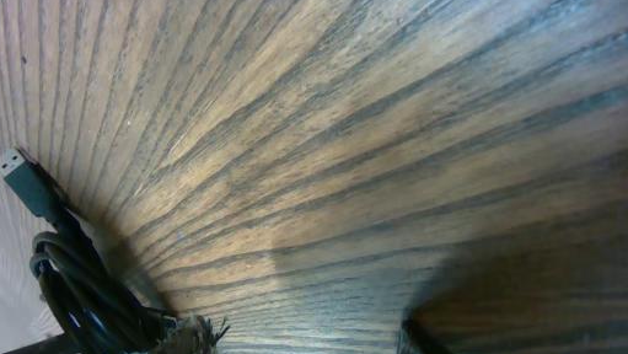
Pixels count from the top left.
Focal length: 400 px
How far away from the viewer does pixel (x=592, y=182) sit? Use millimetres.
56 mm
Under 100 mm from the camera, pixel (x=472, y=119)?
yes
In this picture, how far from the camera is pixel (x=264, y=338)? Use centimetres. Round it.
14 cm
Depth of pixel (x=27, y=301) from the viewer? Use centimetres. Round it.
53 cm
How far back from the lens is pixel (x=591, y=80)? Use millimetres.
51 mm
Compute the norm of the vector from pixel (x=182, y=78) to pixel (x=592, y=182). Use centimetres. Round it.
9 cm
